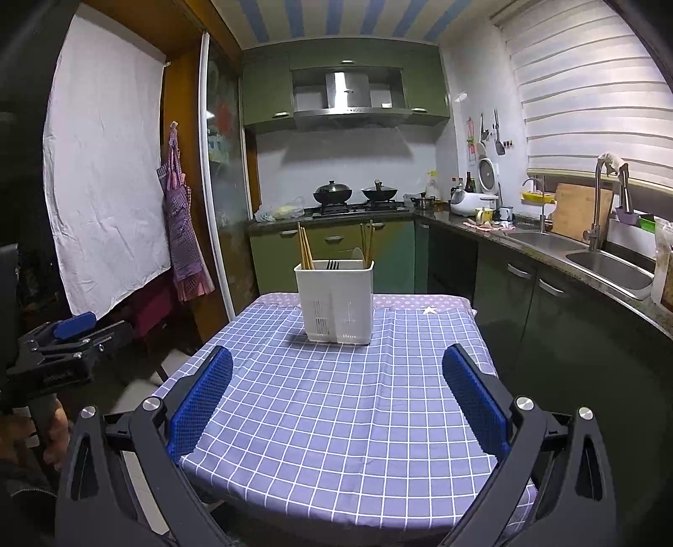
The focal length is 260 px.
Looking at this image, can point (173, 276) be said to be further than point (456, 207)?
No

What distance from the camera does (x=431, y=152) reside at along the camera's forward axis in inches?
88.51

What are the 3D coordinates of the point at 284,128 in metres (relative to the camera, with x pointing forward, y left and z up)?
(2.059, 0.449, 1.363)

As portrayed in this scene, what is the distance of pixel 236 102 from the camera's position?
5.438ft

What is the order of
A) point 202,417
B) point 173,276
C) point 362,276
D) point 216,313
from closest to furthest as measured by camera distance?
point 202,417
point 362,276
point 173,276
point 216,313

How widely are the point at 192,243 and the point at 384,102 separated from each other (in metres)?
2.140

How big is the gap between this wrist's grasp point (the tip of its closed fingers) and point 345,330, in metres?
0.382

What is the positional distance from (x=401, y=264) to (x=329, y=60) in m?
1.844

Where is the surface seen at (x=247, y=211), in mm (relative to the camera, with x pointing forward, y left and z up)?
(1999, 707, 548)

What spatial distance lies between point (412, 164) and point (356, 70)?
3.492 ft

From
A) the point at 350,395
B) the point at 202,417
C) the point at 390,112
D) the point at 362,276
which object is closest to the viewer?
the point at 202,417

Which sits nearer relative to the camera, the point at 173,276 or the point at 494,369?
the point at 494,369

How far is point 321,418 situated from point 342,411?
0.032 metres

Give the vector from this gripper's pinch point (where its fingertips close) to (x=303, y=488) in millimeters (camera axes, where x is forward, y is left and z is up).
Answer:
(98, 36, -209)

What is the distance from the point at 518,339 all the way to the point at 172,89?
2217 millimetres

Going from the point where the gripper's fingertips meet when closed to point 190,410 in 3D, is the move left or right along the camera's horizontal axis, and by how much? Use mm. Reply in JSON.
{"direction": "left", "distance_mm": 52}

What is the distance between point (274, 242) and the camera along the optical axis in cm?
193.4

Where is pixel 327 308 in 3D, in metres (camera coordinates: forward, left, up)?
(0.497, 0.013, -0.059)

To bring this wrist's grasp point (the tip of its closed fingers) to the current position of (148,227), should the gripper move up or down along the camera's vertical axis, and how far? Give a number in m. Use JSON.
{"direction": "up", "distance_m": 0.303}

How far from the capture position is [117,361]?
1.242 meters

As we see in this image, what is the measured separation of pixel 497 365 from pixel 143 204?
190.2cm

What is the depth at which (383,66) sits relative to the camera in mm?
1619

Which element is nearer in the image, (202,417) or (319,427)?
(202,417)

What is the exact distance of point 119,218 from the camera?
86.2 centimetres

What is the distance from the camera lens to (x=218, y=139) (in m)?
1.398

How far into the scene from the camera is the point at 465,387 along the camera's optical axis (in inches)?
3.42

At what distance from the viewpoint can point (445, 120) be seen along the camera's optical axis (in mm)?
1878
